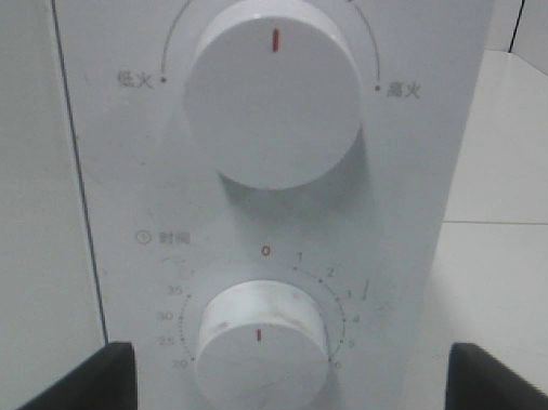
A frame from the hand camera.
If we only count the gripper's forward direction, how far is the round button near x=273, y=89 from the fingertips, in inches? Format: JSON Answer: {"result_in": 0.5}
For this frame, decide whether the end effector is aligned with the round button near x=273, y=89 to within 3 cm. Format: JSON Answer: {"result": false}
